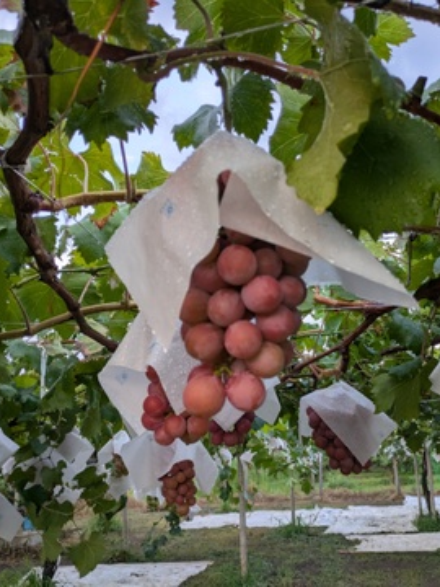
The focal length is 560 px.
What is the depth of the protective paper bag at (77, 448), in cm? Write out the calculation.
Endpoints: (63, 440), (88, 460)
Real span ≈ 14.9 cm
Span in pixels = √((88 - 63)² + (460 - 440)²) = 32 px
Distance = focal length × real span / span in pixels = 560 × 14.9 / 32 = 260.8 cm
